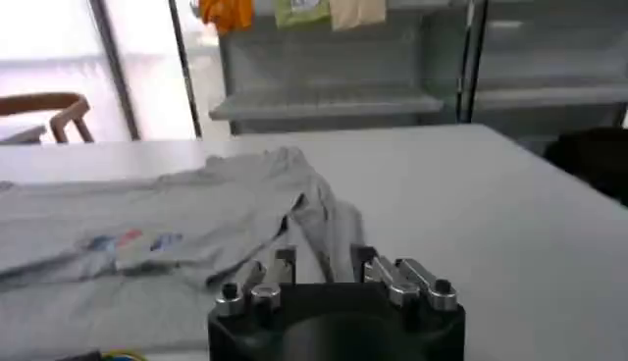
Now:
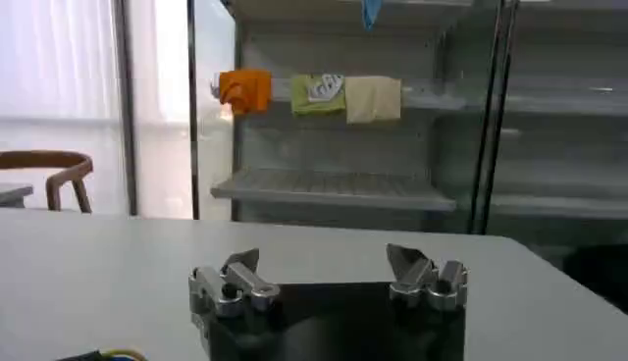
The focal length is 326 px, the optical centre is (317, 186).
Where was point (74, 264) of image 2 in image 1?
[113, 178]
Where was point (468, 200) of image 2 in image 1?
[454, 98]
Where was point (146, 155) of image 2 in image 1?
[139, 88]
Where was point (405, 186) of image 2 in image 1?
[395, 92]
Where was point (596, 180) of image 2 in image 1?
[584, 68]
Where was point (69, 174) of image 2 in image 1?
[68, 113]
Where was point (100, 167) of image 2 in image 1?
[96, 105]
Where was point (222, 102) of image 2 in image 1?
[205, 22]
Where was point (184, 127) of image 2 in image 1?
[173, 54]
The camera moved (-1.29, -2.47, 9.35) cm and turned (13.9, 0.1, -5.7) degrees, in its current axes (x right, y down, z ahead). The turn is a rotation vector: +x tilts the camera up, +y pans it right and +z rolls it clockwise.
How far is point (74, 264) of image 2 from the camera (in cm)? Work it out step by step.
In image 1: (113, 178)
Lens distortion: small
With the camera's turn undone = (113, 178) rotated by (-13.9, -0.1, 5.7) degrees = (107, 237)
Parallax in x = 107 - 74 = 33 px
Pixels from centre = 107 - 317 = -210 px
Depth = (focal length * move right - pixels from centre * move ahead) / parallax = (326 * (-1.29) - (-210) * 9.35) / 33 = (-420.54 - (-1963.5)) / 33 = 1542.96 / 33 = 46.8 cm
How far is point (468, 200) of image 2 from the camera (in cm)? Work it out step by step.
In image 1: (454, 98)
Lens distortion: small
With the camera's turn undone = (454, 98) rotated by (-13.9, -0.1, 5.7) degrees = (453, 192)
Parallax in x = 453 - 468 = -15 px
Pixels from centre = 453 - 317 = 136 px
Depth = (focal length * move right - pixels from centre * move ahead) / parallax = (326 * (-1.29) - 136 * 9.35) / (-15) = (-420.54 - 1271.6) / (-15) = -1692.14 / (-15) = 112.8 cm
